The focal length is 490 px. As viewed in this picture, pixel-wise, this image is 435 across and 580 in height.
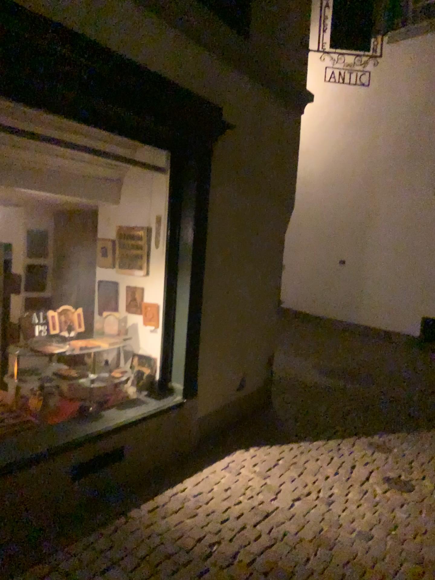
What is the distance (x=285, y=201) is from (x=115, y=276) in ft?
5.67

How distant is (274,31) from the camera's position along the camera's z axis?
3982 millimetres

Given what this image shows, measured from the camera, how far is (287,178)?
14.7 ft

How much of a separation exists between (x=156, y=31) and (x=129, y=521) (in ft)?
9.07

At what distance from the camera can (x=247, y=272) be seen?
4.14 metres

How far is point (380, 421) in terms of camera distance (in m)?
4.32

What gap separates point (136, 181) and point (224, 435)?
2104 mm

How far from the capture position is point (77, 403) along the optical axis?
3135 millimetres

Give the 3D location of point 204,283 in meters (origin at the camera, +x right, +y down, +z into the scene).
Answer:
(-0.09, 0.00, 3.60)

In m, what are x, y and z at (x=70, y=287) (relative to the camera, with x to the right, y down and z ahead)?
(-1.39, 0.04, 4.62)

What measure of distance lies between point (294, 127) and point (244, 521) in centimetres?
340

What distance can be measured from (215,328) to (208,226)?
80 cm

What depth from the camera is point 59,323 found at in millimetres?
3324

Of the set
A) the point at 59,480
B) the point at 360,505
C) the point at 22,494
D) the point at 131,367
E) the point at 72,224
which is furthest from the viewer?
the point at 72,224

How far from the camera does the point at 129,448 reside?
9.88 ft

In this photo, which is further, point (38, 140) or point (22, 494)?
point (38, 140)

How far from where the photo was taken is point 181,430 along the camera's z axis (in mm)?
3480

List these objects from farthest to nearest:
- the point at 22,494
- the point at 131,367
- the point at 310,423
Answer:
1. the point at 310,423
2. the point at 131,367
3. the point at 22,494

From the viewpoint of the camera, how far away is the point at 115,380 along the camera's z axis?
11.5ft

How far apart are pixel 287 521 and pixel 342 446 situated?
1.30m

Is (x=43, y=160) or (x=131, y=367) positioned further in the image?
(x=131, y=367)

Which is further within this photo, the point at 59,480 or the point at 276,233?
the point at 276,233

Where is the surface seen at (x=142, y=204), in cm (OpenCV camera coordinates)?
(-54, -59, 358)
